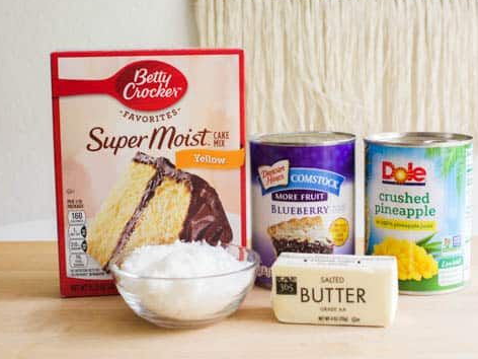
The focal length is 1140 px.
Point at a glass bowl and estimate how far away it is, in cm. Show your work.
Location: (187, 292)
Endpoints: (124, 299), (253, 284)
Apparent span = sqrt((253 - 124)^2 + (299 - 284)^2) = 130 px
True span: about 8.9 cm
Depth = focal length * true span / apparent span = 1140 * 8.9 / 130 = 78.0 cm
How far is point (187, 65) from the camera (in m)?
0.855
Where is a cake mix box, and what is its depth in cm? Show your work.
Location: (144, 155)
Endpoints: (81, 295), (192, 50)
Apparent span = sqrt((192 - 81)^2 + (295 - 50)^2) = 269 px
True span: about 20.2 cm
Depth = focal length * true span / apparent span = 1140 * 20.2 / 269 = 85.6 cm
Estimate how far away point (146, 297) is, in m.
0.777
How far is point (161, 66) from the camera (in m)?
0.852
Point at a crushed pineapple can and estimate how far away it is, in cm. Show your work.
Location: (420, 207)
Endpoints: (410, 134), (432, 292)
Apparent span = sqrt((432 - 410)^2 + (292 - 134)^2) = 160 px
True span: about 11.8 cm
Depth = focal length * true span / apparent span = 1140 * 11.8 / 160 = 84.1 cm
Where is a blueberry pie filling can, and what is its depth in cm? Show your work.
Location: (301, 195)
Endpoints: (268, 286), (313, 132)
Apparent span = sqrt((313 - 268)^2 + (286 - 132)^2) = 160 px
True span: about 11.9 cm
Depth = focal length * true span / apparent span = 1140 * 11.9 / 160 = 84.8 cm
